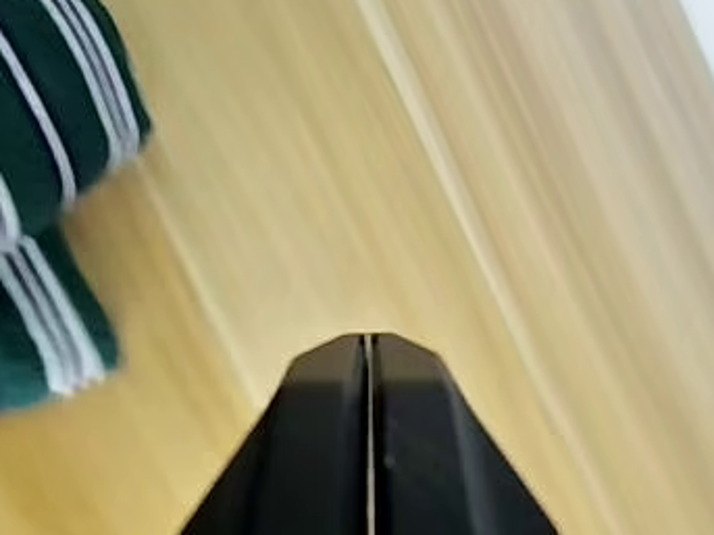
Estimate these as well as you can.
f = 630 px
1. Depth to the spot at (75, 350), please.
0.140 m
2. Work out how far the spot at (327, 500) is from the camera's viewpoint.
0.061 m
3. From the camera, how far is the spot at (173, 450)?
0.155 m
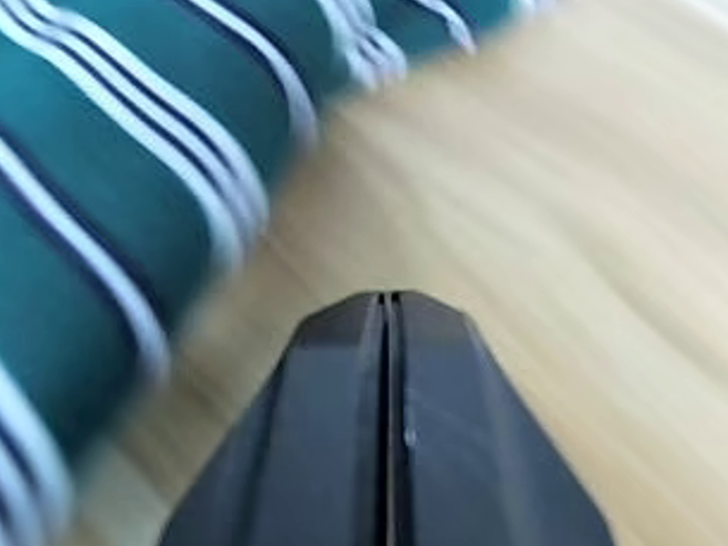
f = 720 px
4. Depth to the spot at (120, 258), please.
0.096 m
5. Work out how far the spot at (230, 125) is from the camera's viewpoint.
0.106 m
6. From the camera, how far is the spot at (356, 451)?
0.067 m
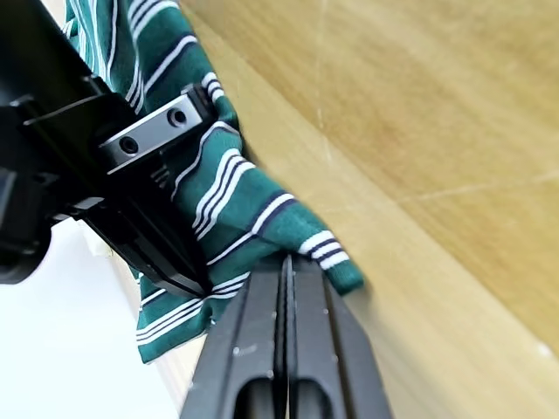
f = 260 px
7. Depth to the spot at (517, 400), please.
0.060 m
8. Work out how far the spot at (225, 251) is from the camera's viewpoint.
0.117 m
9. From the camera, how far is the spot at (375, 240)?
0.078 m
